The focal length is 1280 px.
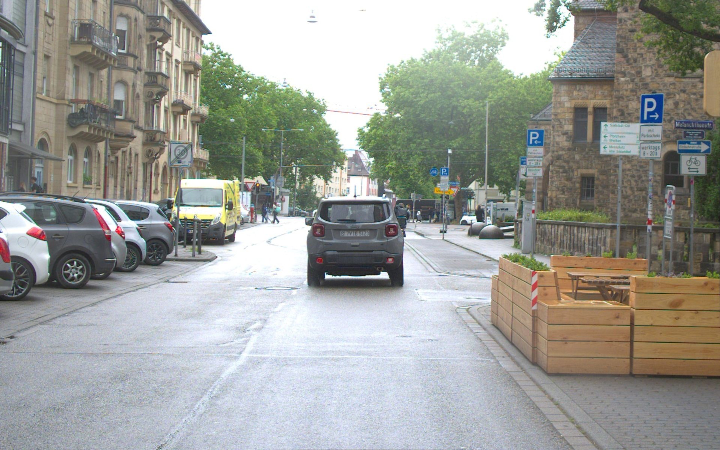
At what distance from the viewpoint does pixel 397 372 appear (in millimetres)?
11901

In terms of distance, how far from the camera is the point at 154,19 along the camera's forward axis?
79.3 m

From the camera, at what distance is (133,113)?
71.1 m

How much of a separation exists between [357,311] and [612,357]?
24.4 ft

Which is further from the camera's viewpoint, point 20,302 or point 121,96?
point 121,96

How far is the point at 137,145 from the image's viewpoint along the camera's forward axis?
2841 inches

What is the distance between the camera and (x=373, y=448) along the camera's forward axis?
325 inches

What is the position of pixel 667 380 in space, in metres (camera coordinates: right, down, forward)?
(2.76, 1.42, 11.43)

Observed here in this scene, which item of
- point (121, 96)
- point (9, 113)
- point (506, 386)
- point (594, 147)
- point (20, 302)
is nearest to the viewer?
point (506, 386)

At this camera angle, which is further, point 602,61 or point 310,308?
point 602,61

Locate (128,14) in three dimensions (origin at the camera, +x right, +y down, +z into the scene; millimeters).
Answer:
(-12528, -11220, 70350)

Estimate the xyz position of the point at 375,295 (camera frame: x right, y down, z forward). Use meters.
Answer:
(0.30, 1.24, 21.24)

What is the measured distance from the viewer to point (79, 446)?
829 centimetres

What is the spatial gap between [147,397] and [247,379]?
1.52 metres

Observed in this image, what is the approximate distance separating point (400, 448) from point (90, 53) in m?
53.1

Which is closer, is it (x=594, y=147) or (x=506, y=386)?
(x=506, y=386)

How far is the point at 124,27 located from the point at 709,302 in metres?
61.9

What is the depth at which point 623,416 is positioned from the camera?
373 inches

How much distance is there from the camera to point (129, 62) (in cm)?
6507

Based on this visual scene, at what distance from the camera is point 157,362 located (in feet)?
40.3

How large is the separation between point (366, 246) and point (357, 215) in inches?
23.0

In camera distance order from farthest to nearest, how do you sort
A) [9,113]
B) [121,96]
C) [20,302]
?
1. [121,96]
2. [9,113]
3. [20,302]

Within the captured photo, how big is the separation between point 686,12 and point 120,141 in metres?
43.7
